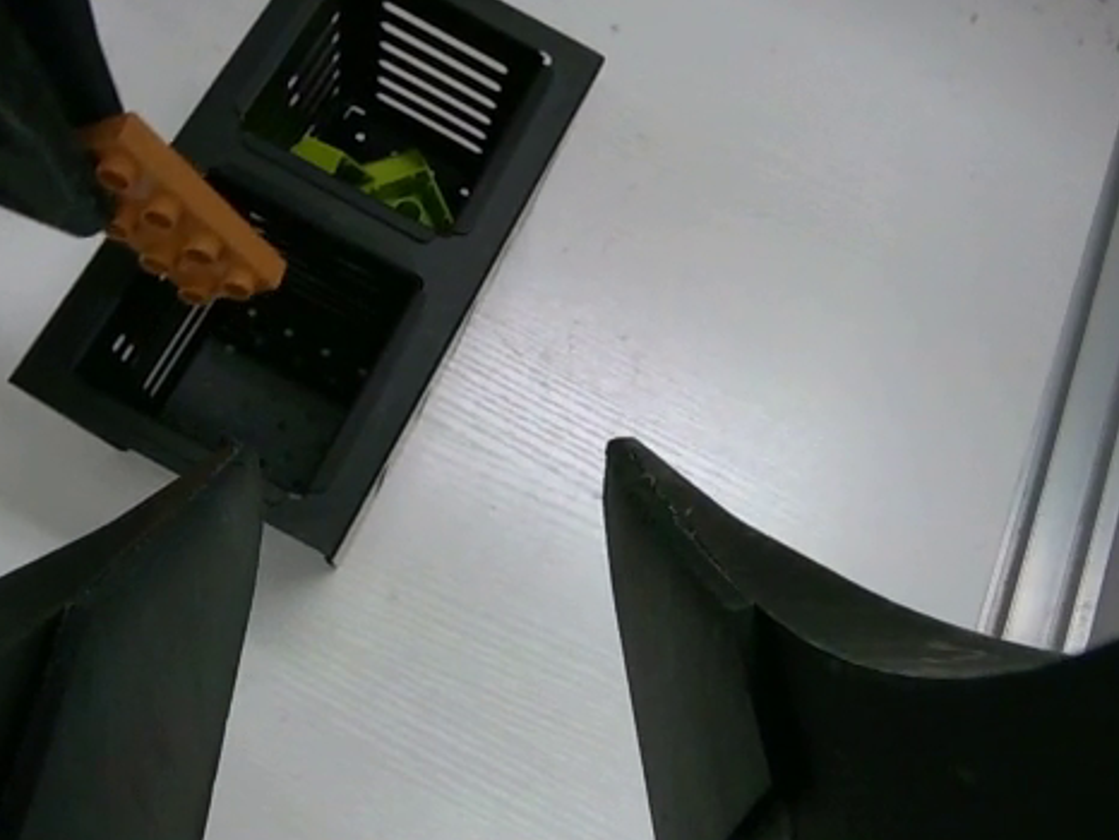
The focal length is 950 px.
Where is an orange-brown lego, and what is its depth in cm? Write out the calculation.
Position in the image: (186, 231)
Endpoints: (88, 137), (247, 296)
Size in the image = √((247 - 88)² + (296 - 137)²) = 225 px
Actual size ≈ 6.2 cm
Distance from the camera = focal length × actual size / size in the image = 950 × 6.2 / 225 = 26.2 cm
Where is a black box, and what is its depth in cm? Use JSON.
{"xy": [378, 56], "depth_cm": 37.1}
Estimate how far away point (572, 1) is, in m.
0.477
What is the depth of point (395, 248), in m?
0.294
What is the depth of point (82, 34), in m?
0.213
